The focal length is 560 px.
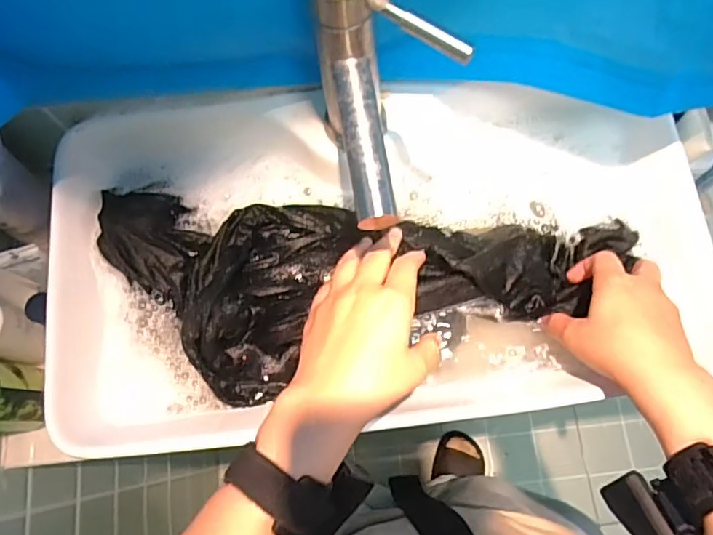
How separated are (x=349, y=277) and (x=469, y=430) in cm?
94.2

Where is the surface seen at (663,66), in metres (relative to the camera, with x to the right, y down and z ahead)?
(0.203, -0.133, 0.369)

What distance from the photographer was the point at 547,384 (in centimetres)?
45.6

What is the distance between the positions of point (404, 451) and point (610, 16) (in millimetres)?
1026

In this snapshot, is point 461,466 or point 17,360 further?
point 461,466

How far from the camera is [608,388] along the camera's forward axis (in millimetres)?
413

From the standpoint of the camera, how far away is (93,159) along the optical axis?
51.2cm

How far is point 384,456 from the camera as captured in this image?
1213 mm

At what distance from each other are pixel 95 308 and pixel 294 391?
24.7 centimetres

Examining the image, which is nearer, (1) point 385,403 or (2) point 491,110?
(1) point 385,403

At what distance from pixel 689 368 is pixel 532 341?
5.41 inches

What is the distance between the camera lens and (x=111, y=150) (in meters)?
0.523

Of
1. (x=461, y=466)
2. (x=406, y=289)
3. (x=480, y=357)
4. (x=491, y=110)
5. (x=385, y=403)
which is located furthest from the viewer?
(x=461, y=466)

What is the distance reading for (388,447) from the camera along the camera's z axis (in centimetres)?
122.0

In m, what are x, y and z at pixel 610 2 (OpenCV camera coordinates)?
(0.165, -0.173, 0.363)

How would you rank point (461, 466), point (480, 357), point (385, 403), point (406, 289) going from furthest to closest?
point (461, 466) → point (480, 357) → point (406, 289) → point (385, 403)

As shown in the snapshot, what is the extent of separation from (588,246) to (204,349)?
33.4cm

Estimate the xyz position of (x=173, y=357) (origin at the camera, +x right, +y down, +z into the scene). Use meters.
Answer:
(-0.161, 0.080, 0.489)

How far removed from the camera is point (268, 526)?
0.296 meters

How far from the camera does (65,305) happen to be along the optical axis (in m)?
0.448

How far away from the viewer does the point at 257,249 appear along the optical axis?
1.674ft

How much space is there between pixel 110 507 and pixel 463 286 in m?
0.604
